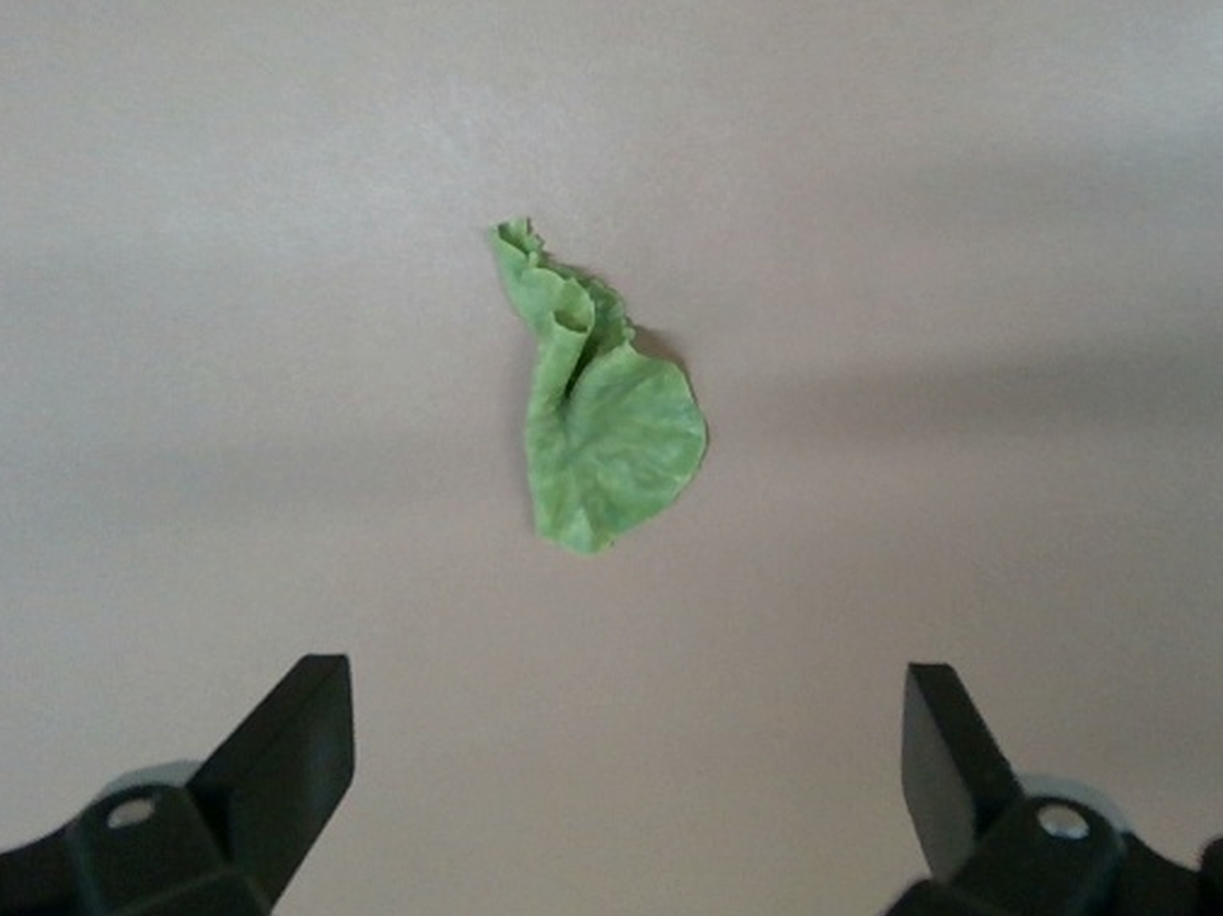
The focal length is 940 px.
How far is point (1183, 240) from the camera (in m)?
0.387
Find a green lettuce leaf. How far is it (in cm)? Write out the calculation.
Position in the image: (615, 419)
Edges: (532, 389), (678, 368)
Span in pixels = sqrt((678 - 532)**2 + (389 - 368)**2) = 148 px
Actual span ~ 6.3 cm
Depth = focal length * actual span / span in pixels = 940 * 6.3 / 148 = 40.0 cm
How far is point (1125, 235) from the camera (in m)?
0.388
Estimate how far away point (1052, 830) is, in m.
0.103
